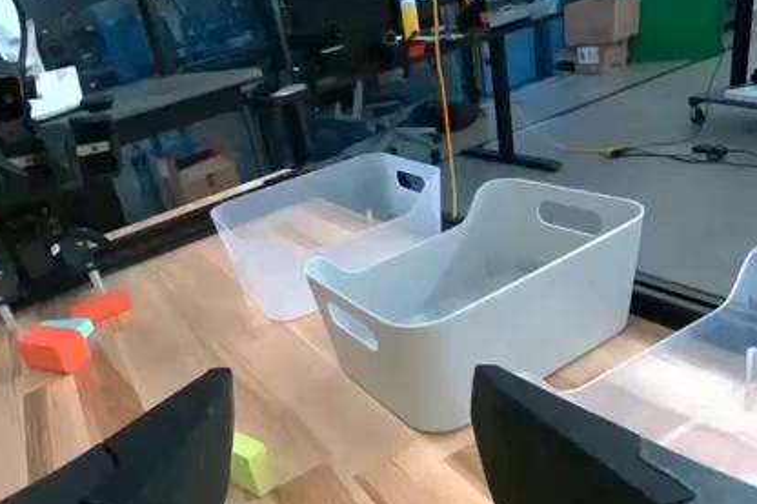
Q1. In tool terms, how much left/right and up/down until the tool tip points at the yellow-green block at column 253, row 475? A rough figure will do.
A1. 0.04 metres to the left, then 0.16 metres down.

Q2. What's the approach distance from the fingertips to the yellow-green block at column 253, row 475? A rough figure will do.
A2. 0.18 metres.

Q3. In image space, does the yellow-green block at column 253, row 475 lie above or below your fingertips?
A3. Below.

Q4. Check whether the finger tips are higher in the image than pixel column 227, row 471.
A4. Yes.

